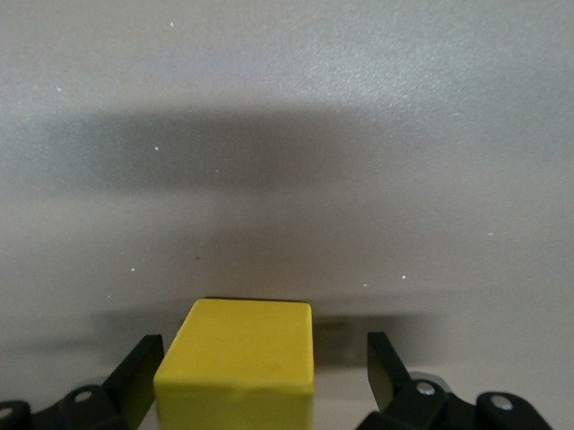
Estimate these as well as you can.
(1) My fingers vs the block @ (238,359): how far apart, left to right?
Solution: left 0.3 inches
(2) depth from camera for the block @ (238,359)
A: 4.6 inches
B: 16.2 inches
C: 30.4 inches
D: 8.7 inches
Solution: A
